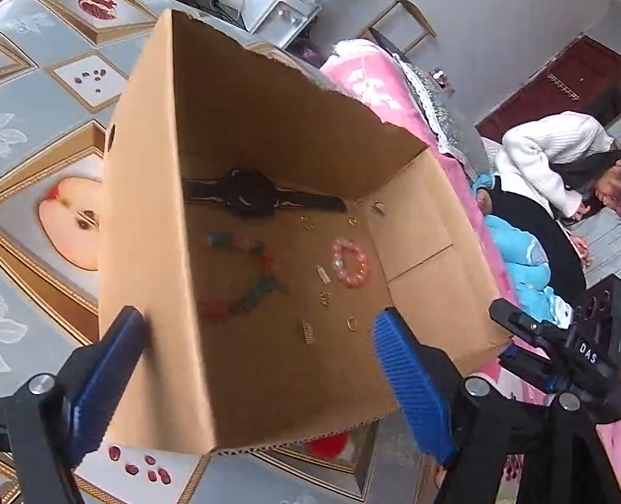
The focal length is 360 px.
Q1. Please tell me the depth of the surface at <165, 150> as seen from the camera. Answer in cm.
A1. 12.7

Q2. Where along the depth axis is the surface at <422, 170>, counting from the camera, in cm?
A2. 36.1

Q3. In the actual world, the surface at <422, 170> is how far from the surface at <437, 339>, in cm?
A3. 17.2

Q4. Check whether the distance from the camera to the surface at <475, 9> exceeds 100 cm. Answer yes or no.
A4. yes

